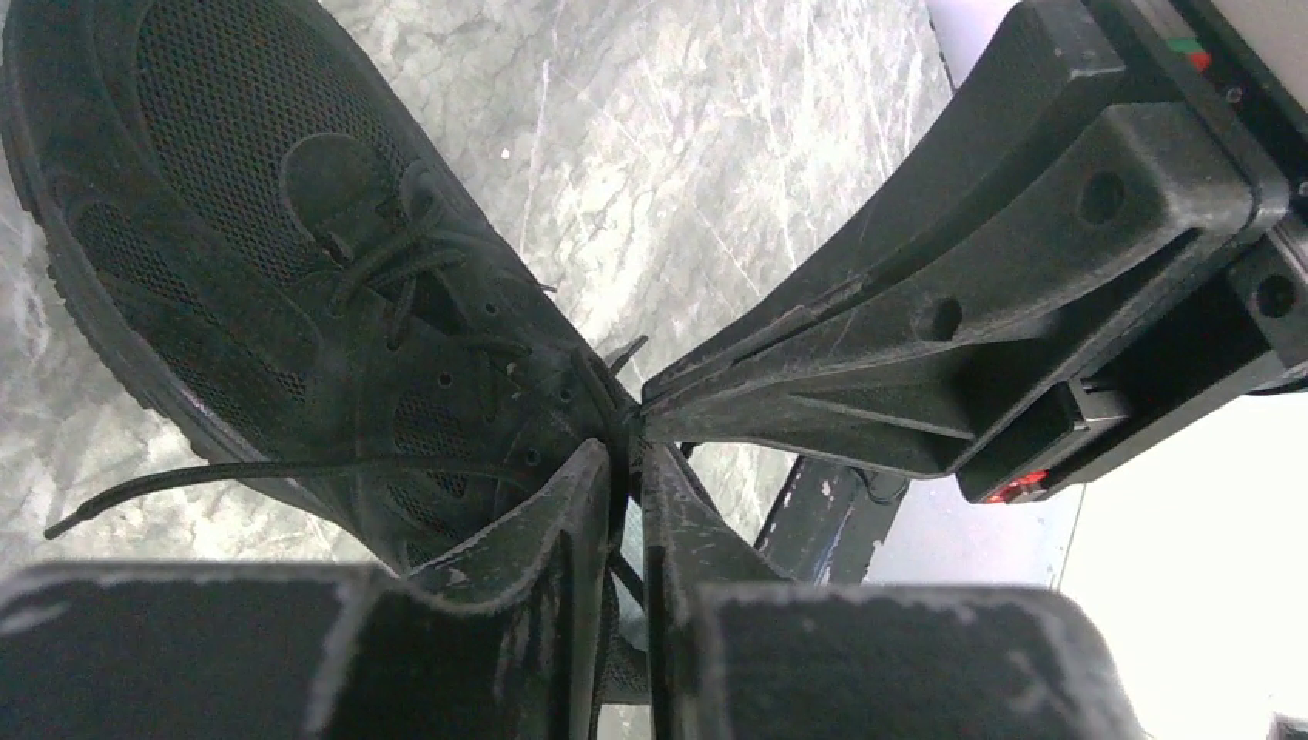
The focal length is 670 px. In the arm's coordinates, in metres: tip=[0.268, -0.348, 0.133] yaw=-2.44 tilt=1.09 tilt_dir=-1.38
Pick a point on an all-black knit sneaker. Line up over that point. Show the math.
All-black knit sneaker: at (310, 307)
Spot straight below the gripper: (544, 441)
Offset right in the picture ~ -0.048 m
Offset up in the picture ~ 0.033 m
Picture right, in the arm's axes = (cos(yaw), sin(yaw)) = (cos(-2.44), sin(-2.44)) = (-0.764, -0.645)
Picture up, in the arm's axes = (-sin(yaw), cos(yaw)) = (0.645, -0.764)
Move = offset right * picture right + offset up * picture up = -0.048 * (-0.764, -0.645) + 0.033 * (0.645, -0.764) = (0.058, 0.006) m
Target = tip + move = (0.268, -0.348) + (0.058, 0.006) = (0.326, -0.342) m
Length of the move = sqrt(0.058**2 + 0.006**2) = 0.058 m
Lined up before the move (within 0.02 m)? 0.058 >= 0.02, so no
